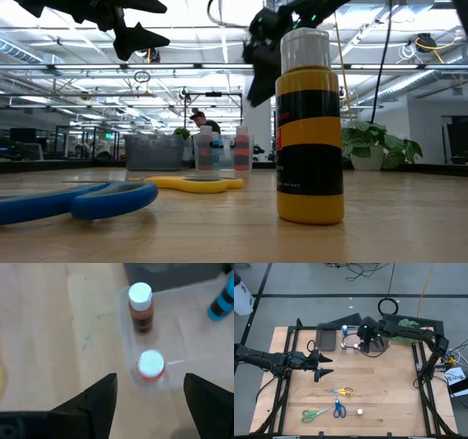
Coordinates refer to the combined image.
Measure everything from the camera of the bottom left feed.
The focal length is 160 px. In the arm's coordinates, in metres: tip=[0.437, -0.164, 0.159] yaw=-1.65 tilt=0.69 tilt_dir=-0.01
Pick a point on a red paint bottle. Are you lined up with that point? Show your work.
Red paint bottle: pixel (150, 365)
Where the gripper would land, going straight down: (148, 393)
Gap right in the image ≈ 0.001 m
Gap up in the image ≈ 0.018 m
Image right, in the arm's axes = (cos(yaw), sin(yaw)) = (cos(-1.65), sin(-1.65)) = (-0.079, -0.997)
Image up, in the arm's axes = (-sin(yaw), cos(yaw)) = (0.997, -0.079)
Move = gap right · image right + gap up · image up = 0.001 · (-0.079, -0.997) + 0.018 · (0.997, -0.079) = (0.018, -0.002) m
New position = tip + move = (0.437, -0.164) + (0.018, -0.002) = (0.455, -0.166) m
Distance to move = √(0.018² + (-0.002)²) = 0.018 m
Lined up (within 0.02 m)? 0.018 < 0.02, so yes
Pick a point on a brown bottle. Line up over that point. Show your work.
Brown bottle: pixel (140, 300)
Where the gripper would land, going straight down: (148, 393)
Gap right in the image ≈ -0.007 m
Gap up in the image ≈ 0.088 m
Image right, in the arm's axes = (cos(yaw), sin(yaw)) = (cos(-1.65), sin(-1.65)) = (-0.079, -0.997)
Image up, in the arm's axes = (-sin(yaw), cos(yaw)) = (0.997, -0.079)
Move = gap right · image right + gap up · image up = -0.007 · (-0.079, -0.997) + 0.088 · (0.997, -0.079) = (0.088, 0.000) m
New position = tip + move = (0.437, -0.164) + (0.088, 0.000) = (0.525, -0.164) m
Distance to move = √(0.088² + 0.000²) = 0.088 m
Lined up before moving (within 0.02 m)? 0.088 ≥ 0.02, so no
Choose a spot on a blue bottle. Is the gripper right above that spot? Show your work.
Blue bottle: pixel (231, 292)
Where the gripper would land, going straight down: (148, 393)
Gap right in the image ≈ 0.108 m
Gap up in the image ≈ 0.117 m
Image right, in the arm's axes = (cos(yaw), sin(yaw)) = (cos(-1.65), sin(-1.65)) = (-0.079, -0.997)
Image up, in the arm's axes = (-sin(yaw), cos(yaw)) = (0.997, -0.079)
Move = gap right · image right + gap up · image up = 0.108 · (-0.079, -0.997) + 0.117 · (0.997, -0.079) = (0.108, -0.117) m
New position = tip + move = (0.437, -0.164) + (0.108, -0.117) = (0.545, -0.281) m
Distance to move = √(0.108² + (-0.117)²) = 0.159 m
Lined up (within 0.02 m)? 0.159 ≥ 0.02, so no
